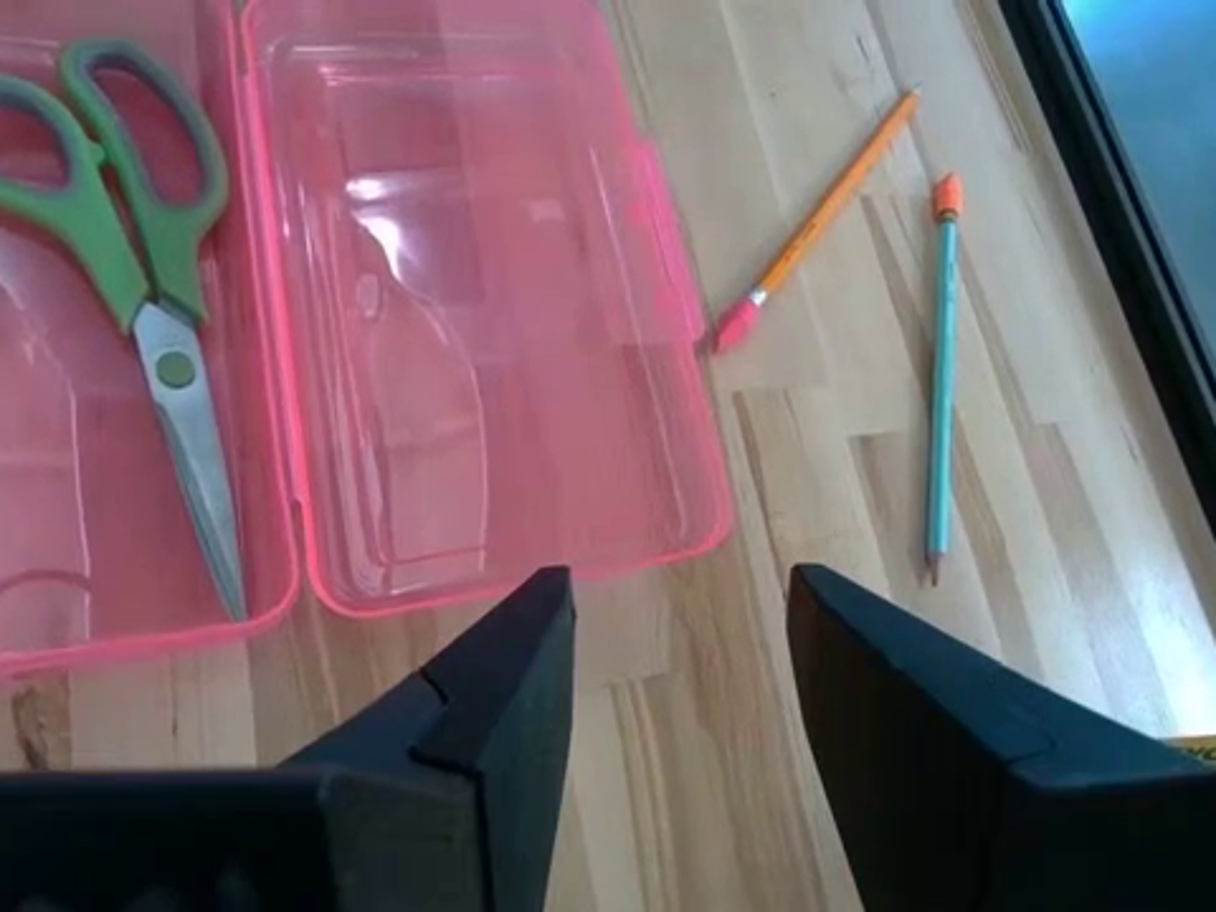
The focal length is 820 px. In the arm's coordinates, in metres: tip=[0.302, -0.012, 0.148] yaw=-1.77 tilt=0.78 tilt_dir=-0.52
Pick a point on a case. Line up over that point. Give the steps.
Case: pixel (477, 333)
Spot straight below the gripper: (492, 696)
Offset right in the image ≈ -0.013 m
Offset up in the image ≈ 0.123 m
Image right, in the arm's axes = (cos(yaw), sin(yaw)) = (cos(-1.77), sin(-1.77)) = (-0.198, -0.980)
Image up, in the arm's axes = (-sin(yaw), cos(yaw)) = (0.980, -0.198)
Move = offset right × image right + offset up × image up = -0.013 × (-0.198, -0.980) + 0.123 × (0.980, -0.198) = (0.123, -0.012) m
Goal = tip + move = (0.302, -0.012) + (0.123, -0.012) = (0.425, -0.024) m
Distance to move = √(0.123² + (-0.012)²) = 0.124 m
Lined up already (within 0.02 m)? 0.124 ≥ 0.02, so no
